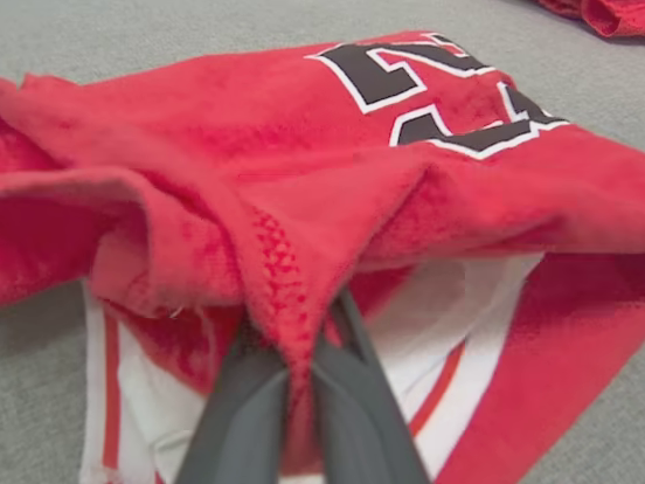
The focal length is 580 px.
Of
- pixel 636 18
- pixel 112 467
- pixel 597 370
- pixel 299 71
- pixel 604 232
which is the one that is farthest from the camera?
pixel 636 18

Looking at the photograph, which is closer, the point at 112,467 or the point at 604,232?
the point at 112,467

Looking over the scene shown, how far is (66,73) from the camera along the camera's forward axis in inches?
10.03

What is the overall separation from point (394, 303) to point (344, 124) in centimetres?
6.7

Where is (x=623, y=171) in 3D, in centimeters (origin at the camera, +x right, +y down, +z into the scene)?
(9.9, -2.3, 18.9)

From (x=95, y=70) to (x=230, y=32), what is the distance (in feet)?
0.28

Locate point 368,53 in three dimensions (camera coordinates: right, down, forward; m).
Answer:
(0.018, -0.073, 0.223)

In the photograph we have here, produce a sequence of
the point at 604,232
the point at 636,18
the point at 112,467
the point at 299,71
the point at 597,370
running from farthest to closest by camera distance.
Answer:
the point at 636,18
the point at 299,71
the point at 597,370
the point at 604,232
the point at 112,467

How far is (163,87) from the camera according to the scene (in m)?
0.20

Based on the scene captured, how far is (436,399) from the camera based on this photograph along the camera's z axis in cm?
15.3

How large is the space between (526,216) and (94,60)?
0.712 ft

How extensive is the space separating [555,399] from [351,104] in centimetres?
11.7

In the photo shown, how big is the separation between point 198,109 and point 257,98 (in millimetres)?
21

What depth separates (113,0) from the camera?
336 millimetres

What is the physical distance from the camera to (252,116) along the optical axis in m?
0.19

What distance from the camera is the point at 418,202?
13.1 cm

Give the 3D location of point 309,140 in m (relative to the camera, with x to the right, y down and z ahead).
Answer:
(-0.004, -0.034, 0.193)

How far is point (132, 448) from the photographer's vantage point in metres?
0.13

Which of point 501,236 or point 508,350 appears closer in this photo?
point 501,236

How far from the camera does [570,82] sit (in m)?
0.34

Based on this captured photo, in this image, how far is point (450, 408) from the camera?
0.503ft

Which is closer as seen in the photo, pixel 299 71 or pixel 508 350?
pixel 508 350
